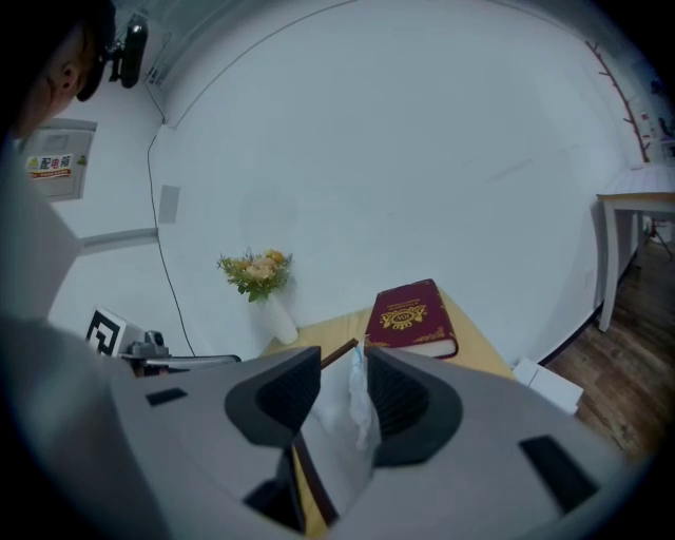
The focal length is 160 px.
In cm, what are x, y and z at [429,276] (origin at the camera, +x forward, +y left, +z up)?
(41.8, -25.5, -2.3)

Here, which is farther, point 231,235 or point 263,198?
point 231,235

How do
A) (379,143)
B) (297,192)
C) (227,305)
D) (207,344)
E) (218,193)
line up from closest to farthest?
(379,143) < (297,192) < (218,193) < (227,305) < (207,344)

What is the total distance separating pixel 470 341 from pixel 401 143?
0.494m

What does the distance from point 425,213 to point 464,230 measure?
0.123m

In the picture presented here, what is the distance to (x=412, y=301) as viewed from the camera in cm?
33.8

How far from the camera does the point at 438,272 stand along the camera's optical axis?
41.1cm

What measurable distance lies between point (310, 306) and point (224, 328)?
51.6 centimetres

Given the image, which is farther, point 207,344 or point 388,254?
point 207,344

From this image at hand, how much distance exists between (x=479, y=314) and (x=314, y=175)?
669 mm

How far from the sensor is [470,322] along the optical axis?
9.85 inches

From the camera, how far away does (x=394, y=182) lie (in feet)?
1.274

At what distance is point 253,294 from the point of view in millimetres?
407

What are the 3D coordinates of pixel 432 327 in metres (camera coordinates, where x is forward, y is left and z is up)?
(0.236, -0.156, -0.099)

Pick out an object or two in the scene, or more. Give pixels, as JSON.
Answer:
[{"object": "box", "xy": [325, 448]}]

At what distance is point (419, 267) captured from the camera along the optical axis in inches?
16.57

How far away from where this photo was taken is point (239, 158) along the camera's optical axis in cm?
47.0

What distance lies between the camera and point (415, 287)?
38.7 cm
